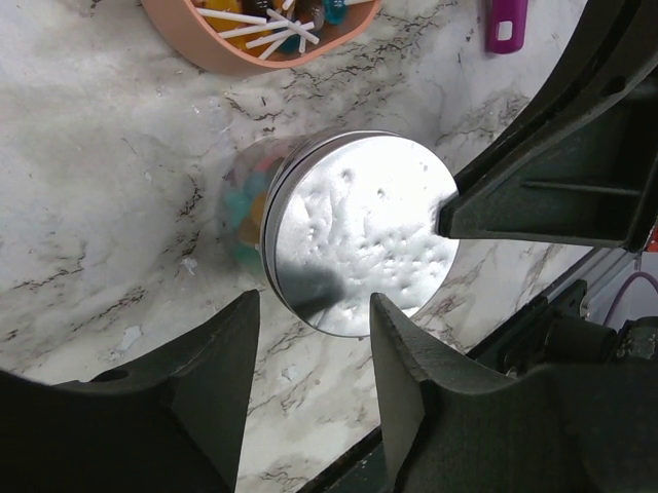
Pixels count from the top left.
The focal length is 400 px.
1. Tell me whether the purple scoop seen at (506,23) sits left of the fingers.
No
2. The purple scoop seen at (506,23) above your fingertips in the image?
Yes.
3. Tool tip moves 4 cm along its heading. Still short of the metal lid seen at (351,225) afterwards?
No
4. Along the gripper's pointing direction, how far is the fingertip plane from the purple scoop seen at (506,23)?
Around 22.9 cm forward.
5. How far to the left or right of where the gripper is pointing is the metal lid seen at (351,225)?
Probably 1.4 cm to the right.
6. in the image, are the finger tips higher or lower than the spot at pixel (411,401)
In the image, the finger tips appear higher than the spot at pixel (411,401).
